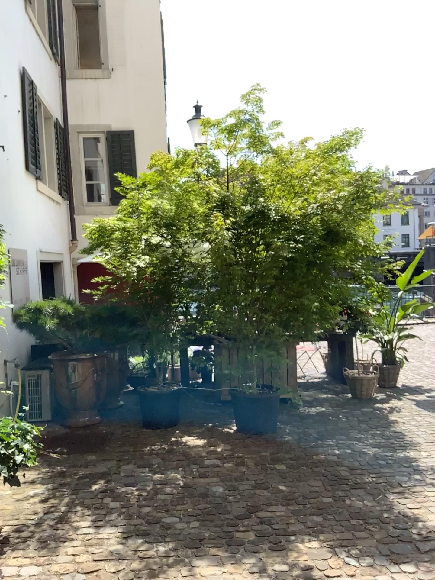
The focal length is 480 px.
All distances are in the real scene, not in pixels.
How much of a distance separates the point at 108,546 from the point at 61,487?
100 centimetres

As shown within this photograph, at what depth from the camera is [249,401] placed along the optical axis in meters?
4.78

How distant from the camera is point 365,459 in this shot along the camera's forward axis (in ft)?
12.9

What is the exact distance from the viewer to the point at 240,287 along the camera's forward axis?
4598 mm

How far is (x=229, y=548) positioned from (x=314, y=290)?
2.65 m

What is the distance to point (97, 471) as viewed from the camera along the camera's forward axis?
12.5 ft

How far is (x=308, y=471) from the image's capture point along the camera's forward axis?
3.70m

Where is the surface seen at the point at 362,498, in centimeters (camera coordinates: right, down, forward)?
(96, 140, 322)

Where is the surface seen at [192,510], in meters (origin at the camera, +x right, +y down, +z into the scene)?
(-0.16, 1.41, 3.08)

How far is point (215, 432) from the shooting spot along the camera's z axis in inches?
188

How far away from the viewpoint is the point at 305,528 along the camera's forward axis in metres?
2.83

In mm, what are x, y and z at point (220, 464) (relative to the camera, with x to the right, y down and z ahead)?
(11, 1410, 3869)

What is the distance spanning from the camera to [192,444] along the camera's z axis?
441 centimetres

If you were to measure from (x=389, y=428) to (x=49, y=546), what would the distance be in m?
3.33

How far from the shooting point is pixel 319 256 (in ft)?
15.3
